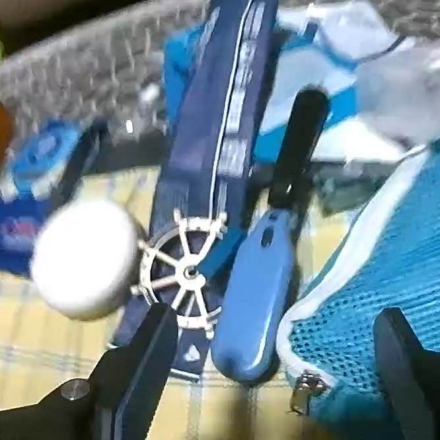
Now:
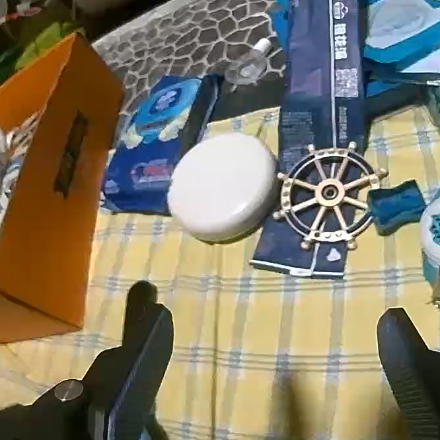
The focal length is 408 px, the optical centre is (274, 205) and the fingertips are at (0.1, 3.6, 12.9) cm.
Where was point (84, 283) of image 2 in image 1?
out of view
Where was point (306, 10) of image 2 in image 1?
[207, 72]
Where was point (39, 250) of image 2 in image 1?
out of view
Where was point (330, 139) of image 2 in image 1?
[199, 215]
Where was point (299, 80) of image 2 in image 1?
[183, 147]
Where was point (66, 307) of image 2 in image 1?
out of view
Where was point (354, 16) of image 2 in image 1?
[256, 84]
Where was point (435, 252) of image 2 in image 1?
[293, 362]
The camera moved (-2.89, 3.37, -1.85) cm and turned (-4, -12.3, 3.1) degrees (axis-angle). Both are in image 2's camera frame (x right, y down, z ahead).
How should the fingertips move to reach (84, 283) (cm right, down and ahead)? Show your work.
In image 1: out of view, so can't triangulate
Depth: about 29.8 cm
Right of the camera: about -15.3 cm
Down from the camera: about 6.3 cm
Offset = (right, down, depth) - fingertips = (-15.3, 6.3, 29.8) - (0.1, 3.6, 12.9) = (-15.4, 2.7, 16.9) cm
If I closed now, would that point be between the fingertips? no
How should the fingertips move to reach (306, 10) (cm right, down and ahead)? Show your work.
In image 1: (207, 72)
Lens distortion: too large to triangulate
Depth: about 26.5 cm
Right of the camera: about 2.3 cm
Down from the camera: about -13.9 cm
Offset = (right, down, depth) - fingertips = (2.3, -13.9, 26.5) - (0.1, 3.6, 12.9) = (2.2, -17.5, 13.6) cm
If I closed now, would that point be between the fingertips? no
